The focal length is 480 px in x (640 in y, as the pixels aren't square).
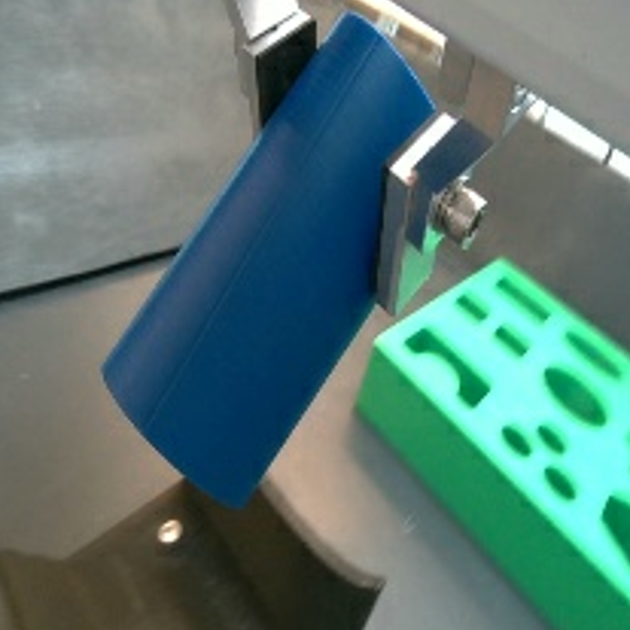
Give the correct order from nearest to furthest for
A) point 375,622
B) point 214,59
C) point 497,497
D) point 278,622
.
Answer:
1. point 278,622
2. point 375,622
3. point 497,497
4. point 214,59

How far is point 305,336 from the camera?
13.3 cm

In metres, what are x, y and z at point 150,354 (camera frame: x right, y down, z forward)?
(-0.043, 0.008, 0.125)

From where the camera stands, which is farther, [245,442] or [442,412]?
[442,412]

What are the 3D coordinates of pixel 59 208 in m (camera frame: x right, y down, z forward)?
(-0.196, -0.061, 0.361)

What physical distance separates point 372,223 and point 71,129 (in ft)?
1.101

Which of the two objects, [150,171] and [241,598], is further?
[150,171]

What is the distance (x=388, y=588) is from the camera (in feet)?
0.909

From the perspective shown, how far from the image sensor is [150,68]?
0.436m

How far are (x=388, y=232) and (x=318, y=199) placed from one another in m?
0.020

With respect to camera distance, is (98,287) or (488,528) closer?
(488,528)

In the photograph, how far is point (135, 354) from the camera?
0.417 ft

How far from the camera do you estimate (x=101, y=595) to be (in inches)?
8.80

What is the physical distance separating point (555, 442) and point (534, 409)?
22mm

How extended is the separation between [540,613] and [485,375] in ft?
0.401

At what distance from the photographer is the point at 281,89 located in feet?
0.461

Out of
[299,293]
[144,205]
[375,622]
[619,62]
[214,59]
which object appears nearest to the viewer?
[619,62]

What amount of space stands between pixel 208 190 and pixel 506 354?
291 millimetres

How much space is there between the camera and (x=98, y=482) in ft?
0.879

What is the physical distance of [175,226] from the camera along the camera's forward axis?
426mm

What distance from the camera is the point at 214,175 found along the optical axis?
1.523ft

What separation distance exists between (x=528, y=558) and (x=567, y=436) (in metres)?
0.078

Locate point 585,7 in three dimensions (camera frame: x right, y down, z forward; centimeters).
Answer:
(3.6, -3.1, 6.2)
